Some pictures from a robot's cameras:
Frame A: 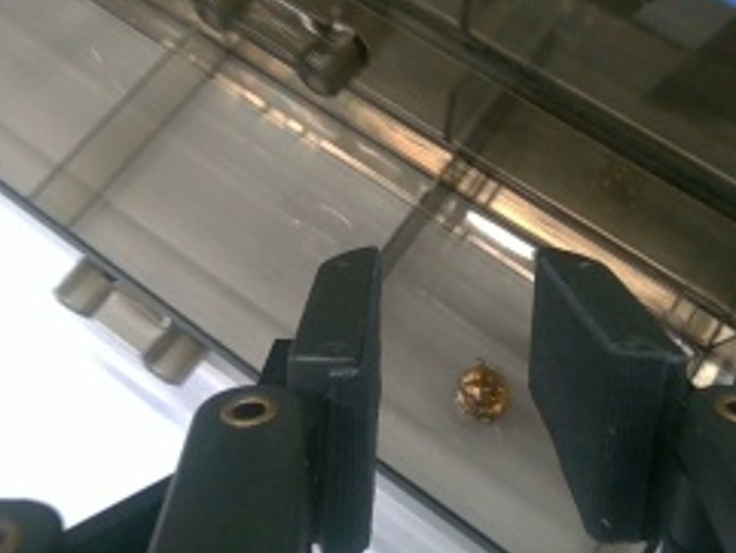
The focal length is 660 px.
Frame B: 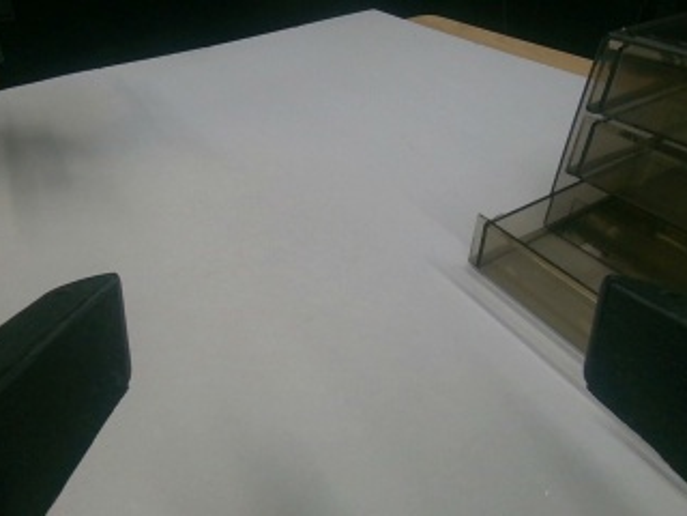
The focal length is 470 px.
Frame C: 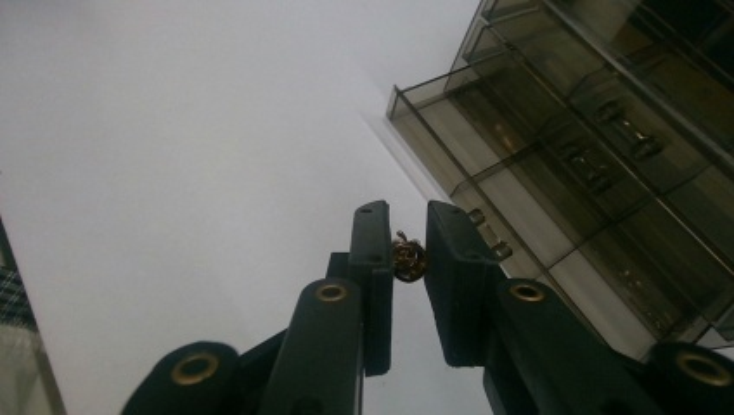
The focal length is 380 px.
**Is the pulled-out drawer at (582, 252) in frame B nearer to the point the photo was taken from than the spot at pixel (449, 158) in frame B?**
yes

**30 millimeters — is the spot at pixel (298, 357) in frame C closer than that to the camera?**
no

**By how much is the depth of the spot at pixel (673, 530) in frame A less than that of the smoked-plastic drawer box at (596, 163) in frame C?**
141 millimeters

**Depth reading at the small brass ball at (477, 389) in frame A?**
149 millimeters

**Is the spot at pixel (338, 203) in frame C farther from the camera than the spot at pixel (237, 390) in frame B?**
yes

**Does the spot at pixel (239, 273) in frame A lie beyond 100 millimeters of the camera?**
yes

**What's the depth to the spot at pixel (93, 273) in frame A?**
142 millimeters

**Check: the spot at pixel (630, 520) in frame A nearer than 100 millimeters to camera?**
yes

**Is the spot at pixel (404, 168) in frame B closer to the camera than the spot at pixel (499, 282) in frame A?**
no

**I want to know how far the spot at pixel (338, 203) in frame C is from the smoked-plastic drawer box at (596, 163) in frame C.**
153 millimeters

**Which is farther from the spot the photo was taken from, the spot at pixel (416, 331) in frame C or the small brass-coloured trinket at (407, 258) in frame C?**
the spot at pixel (416, 331) in frame C

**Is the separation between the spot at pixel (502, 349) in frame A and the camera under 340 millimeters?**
yes

